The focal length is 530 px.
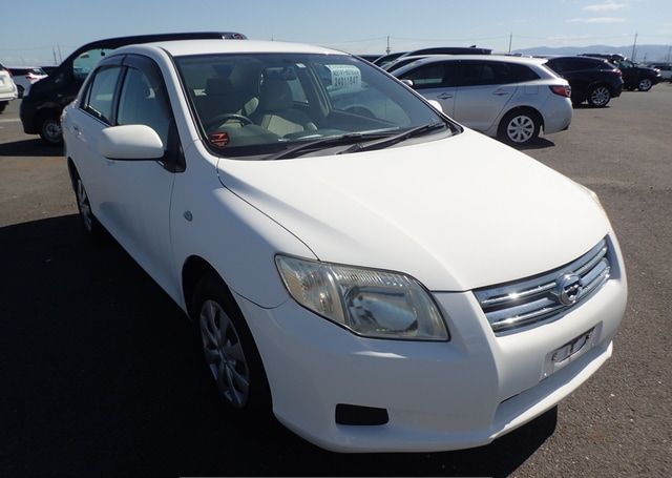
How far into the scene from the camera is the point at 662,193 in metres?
6.27

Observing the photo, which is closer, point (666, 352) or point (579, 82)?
point (666, 352)

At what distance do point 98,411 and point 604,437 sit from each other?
7.64ft

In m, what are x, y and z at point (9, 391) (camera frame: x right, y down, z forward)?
(-1.65, 0.77, 2.71)

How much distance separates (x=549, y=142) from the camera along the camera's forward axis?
1009 cm

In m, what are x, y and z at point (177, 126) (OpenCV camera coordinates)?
(-0.79, -0.56, 2.68)

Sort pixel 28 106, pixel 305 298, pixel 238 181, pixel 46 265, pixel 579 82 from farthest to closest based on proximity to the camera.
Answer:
pixel 579 82
pixel 28 106
pixel 46 265
pixel 238 181
pixel 305 298

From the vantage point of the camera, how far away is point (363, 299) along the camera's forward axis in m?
1.83

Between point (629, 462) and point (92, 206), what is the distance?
399 centimetres

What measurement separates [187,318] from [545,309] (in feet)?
7.37

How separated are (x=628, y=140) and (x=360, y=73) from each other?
341 inches

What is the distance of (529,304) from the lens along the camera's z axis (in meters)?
1.92

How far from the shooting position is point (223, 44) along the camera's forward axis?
136 inches

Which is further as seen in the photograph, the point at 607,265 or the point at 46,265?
the point at 46,265

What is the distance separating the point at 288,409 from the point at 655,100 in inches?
929

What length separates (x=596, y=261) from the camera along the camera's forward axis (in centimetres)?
225

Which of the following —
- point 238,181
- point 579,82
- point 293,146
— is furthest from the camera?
point 579,82

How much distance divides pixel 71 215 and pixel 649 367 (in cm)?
534

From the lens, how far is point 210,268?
2297 mm

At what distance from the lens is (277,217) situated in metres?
2.05

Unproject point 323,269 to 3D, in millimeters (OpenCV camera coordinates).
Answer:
(-42, 105, 1847)

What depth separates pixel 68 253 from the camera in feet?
14.9

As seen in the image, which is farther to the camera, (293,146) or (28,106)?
(28,106)
